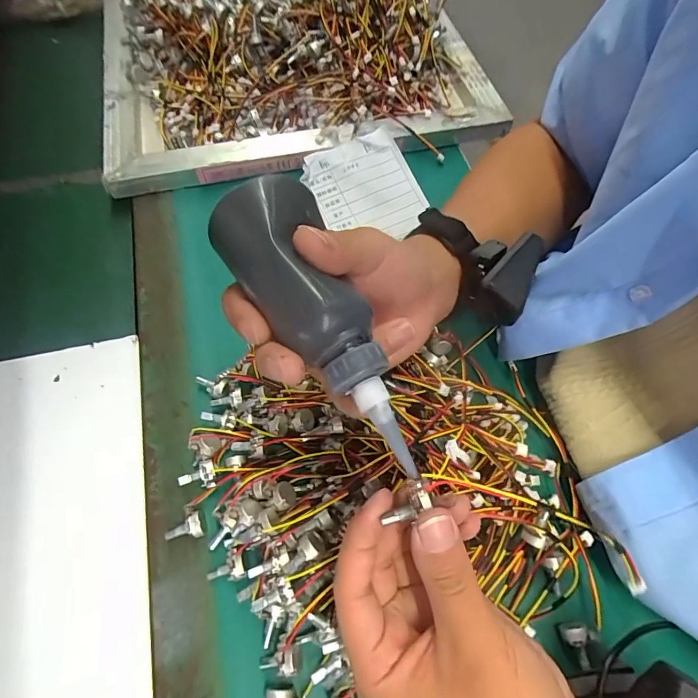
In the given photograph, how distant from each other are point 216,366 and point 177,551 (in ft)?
0.456

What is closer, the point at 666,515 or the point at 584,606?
the point at 666,515

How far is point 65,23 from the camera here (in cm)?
60.1

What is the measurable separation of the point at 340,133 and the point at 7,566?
0.447m

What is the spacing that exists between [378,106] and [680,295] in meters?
0.346

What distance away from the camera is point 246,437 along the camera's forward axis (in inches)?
11.92

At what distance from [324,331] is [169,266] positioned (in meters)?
0.269

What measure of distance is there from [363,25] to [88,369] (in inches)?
16.36

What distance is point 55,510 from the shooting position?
308 millimetres

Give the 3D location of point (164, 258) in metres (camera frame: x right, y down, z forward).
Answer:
(-0.170, -0.084, 0.396)

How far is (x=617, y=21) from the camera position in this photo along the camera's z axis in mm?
258

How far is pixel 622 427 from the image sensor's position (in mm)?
281

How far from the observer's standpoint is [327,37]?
44.9cm

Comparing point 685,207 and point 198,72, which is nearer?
point 685,207

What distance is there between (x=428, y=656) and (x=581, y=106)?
1.160 ft

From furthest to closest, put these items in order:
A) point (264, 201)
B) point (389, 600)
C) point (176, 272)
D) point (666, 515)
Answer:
point (176, 272), point (666, 515), point (389, 600), point (264, 201)

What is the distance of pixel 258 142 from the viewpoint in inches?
16.64

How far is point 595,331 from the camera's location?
277mm

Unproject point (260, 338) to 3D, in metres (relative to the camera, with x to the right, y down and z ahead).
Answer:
(-0.040, -0.005, 0.193)

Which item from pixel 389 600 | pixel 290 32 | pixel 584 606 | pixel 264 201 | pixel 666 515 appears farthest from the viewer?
pixel 290 32

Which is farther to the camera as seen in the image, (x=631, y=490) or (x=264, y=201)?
(x=631, y=490)

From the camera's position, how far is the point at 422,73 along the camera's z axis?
47.5 centimetres

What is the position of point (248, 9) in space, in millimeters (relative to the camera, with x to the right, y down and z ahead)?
(-107, -361, 455)
